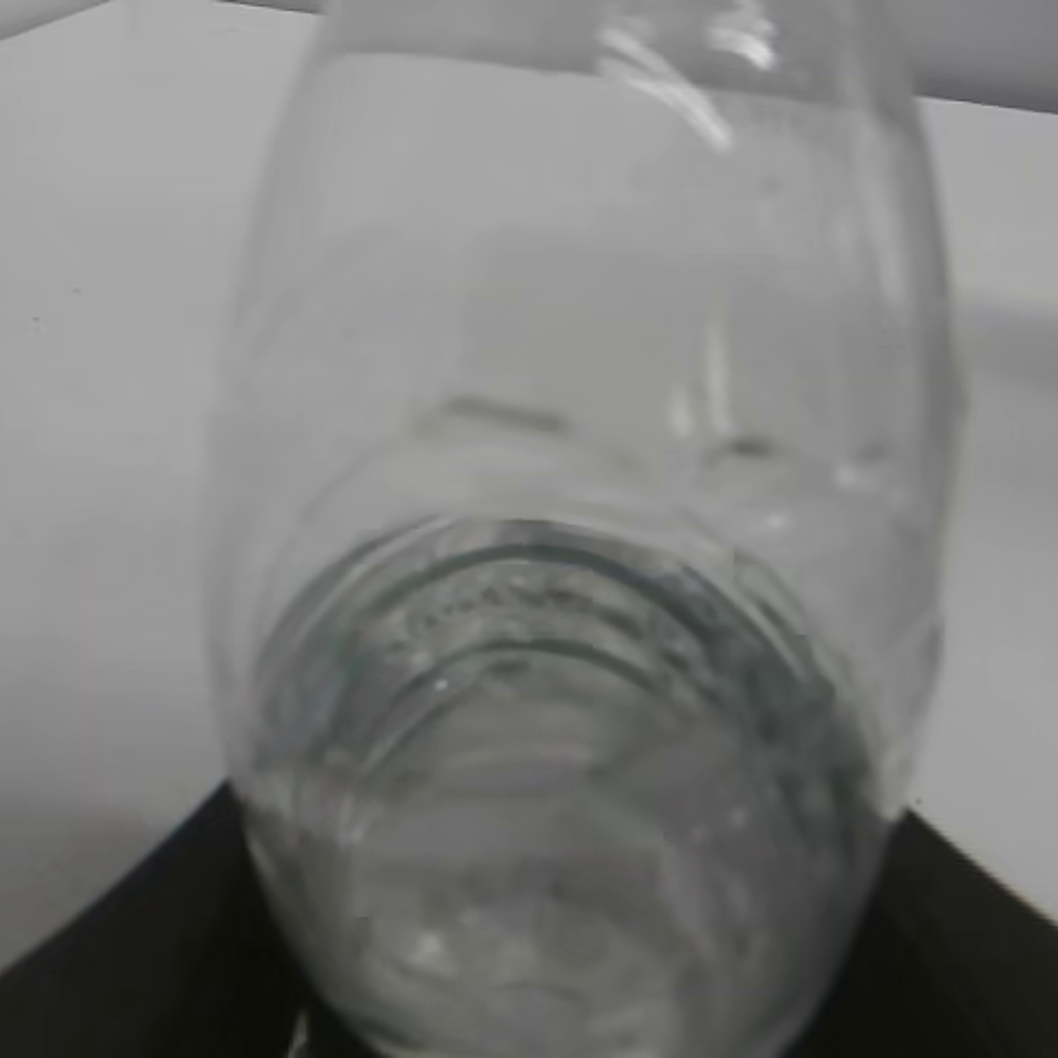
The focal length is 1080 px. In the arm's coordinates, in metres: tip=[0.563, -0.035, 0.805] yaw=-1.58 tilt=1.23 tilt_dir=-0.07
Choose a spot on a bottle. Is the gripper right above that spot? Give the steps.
Bottle: pixel (589, 417)
Going straight down, the gripper lands at: (471, 1051)
Error right in the image ≈ 0.024 m
Error up in the image ≈ 0.171 m
Image right, in the arm's axes = (cos(yaw), sin(yaw)) = (cos(-1.58), sin(-1.58)) = (-0.009, -1.000)
Image up, in the arm's axes = (-sin(yaw), cos(yaw)) = (1.000, -0.009)
Move = error right × image right + error up × image up = 0.024 × (-0.009, -1.000) + 0.171 × (1.000, -0.009) = (0.171, -0.026) m
Goal = tip + move = (0.563, -0.035) + (0.171, -0.026) = (0.734, -0.061) m
Distance to move = √(0.171² + (-0.026)²) = 0.173 m
Lined up (within 0.02 m)? 0.173 ≥ 0.02, so no
